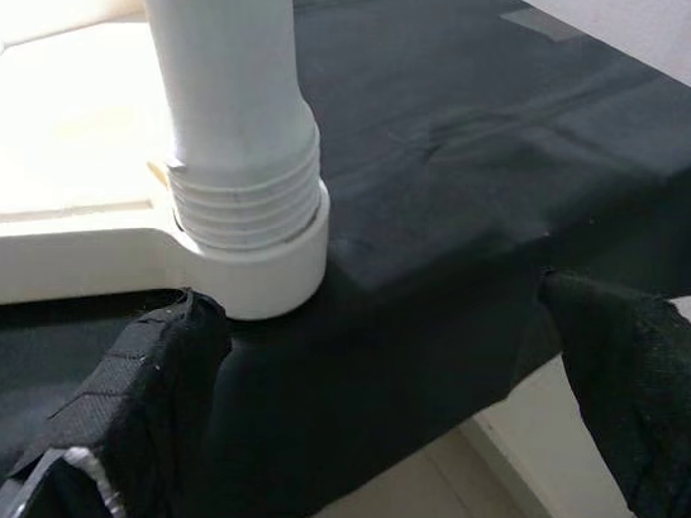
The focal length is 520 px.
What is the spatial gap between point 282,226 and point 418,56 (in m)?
0.250

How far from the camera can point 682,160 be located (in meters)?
0.290

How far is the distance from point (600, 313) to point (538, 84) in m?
0.300

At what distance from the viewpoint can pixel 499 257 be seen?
22.8 centimetres

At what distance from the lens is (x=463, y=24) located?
0.412m

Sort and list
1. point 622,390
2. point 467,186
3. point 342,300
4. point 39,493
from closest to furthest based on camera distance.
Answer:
point 39,493
point 622,390
point 342,300
point 467,186

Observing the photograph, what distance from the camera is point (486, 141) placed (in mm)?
288

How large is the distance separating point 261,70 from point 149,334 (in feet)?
0.274

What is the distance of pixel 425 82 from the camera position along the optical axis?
1.097ft

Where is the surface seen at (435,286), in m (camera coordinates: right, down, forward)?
(0.038, 0.012, 0.216)

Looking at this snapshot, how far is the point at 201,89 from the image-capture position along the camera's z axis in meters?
0.136

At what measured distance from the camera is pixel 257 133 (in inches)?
5.75

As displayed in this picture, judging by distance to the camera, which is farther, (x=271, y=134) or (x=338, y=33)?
(x=338, y=33)

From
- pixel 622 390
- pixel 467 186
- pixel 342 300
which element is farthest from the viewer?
pixel 467 186

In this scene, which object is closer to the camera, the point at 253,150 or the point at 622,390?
the point at 622,390

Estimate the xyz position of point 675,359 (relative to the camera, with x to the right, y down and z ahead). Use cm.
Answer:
(4.4, 1.3, 6.9)

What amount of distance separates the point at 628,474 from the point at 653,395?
0.014 m

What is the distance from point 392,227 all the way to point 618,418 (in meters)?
0.159

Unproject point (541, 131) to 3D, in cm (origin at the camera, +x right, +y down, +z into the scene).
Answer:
(11.5, -7.5, 30.0)

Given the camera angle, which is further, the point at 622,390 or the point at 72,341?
the point at 72,341

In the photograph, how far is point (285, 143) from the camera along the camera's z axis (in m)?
0.152

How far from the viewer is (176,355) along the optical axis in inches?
3.17

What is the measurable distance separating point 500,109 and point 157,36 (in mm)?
237
